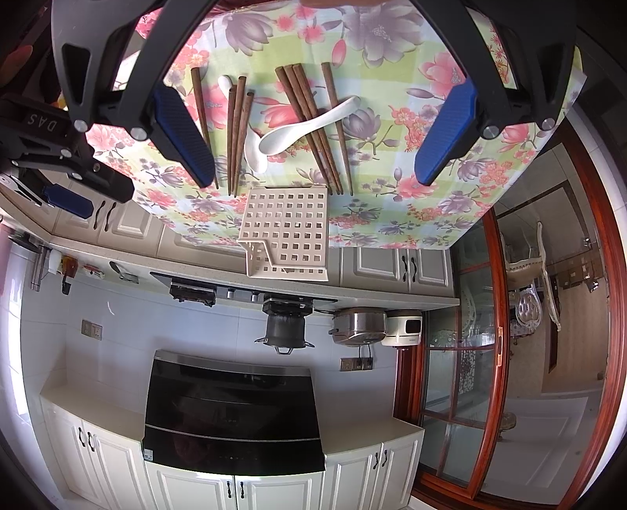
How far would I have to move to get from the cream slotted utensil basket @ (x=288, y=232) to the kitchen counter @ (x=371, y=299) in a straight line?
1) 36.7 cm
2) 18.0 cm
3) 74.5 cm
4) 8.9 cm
3
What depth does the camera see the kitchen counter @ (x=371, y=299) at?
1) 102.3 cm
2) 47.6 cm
1
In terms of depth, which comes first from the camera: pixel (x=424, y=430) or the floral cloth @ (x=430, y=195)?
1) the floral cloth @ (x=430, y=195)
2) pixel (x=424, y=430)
1
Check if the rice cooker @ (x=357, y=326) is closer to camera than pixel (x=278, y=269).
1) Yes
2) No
2
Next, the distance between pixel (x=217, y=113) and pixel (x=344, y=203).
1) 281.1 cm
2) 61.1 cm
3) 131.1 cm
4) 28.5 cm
4
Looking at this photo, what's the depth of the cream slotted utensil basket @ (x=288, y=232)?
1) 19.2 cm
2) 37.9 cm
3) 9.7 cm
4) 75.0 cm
2
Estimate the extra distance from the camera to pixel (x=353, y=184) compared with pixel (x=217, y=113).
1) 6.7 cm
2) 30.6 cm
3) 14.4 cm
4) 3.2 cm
3
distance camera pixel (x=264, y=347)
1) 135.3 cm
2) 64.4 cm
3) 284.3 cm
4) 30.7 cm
1
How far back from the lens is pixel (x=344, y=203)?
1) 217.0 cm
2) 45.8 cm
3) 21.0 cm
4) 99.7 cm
2
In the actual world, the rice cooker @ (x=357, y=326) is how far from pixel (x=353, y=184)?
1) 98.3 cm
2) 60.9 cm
1
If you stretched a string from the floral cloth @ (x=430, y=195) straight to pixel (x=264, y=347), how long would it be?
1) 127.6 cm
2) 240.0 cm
1
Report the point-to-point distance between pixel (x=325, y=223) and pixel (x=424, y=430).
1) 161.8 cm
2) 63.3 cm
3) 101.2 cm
1
